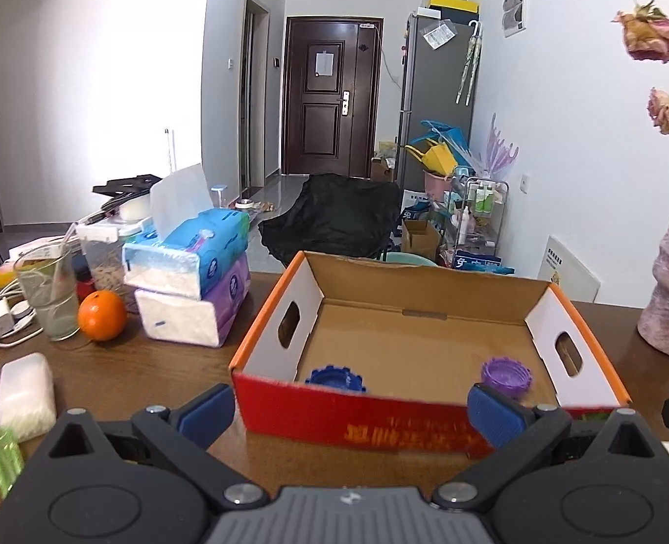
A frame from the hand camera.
**Question:** Is it the case that the spot at pixel (x=543, y=311) is closer to the camera than the spot at pixel (x=332, y=378)?
**Answer:** No.

**Question:** which of the spot at pixel (x=616, y=161) and the spot at pixel (x=231, y=16) does the camera see from farther away
Tell me briefly.
**Answer:** The spot at pixel (x=231, y=16) is deeper.

**Question:** The spot at pixel (x=244, y=288) and the spot at pixel (x=133, y=136): which one is nearer to the camera? Tell me briefly.
**Answer:** The spot at pixel (x=244, y=288), I think.

**Question:** how far away is the spot at pixel (x=444, y=117) from the camera in this shot
Report lengths in cm. Tell me briefly.
**Answer:** About 261.4 cm.

**Question:** What's the spatial distance between the spot at pixel (x=133, y=136) and the spot at pixel (x=244, y=288)? Report lengths in cm. Tell me briefly.
**Answer:** I get 262.6 cm.

